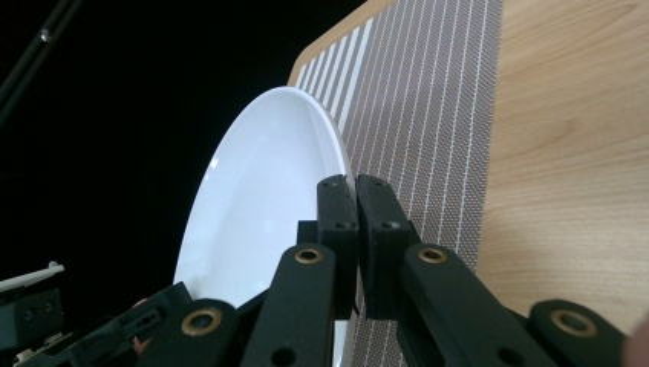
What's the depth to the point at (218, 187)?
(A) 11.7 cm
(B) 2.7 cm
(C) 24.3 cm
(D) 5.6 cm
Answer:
(C) 24.3 cm
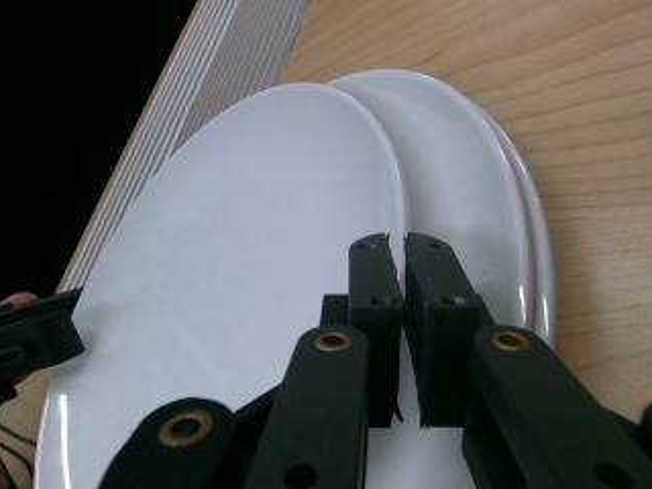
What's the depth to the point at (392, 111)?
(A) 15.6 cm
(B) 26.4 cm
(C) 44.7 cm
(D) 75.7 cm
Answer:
(A) 15.6 cm
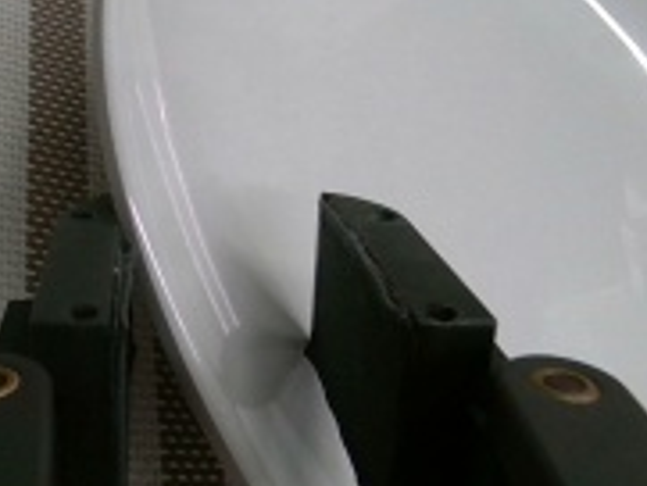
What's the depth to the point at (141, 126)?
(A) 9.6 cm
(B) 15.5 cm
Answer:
(A) 9.6 cm
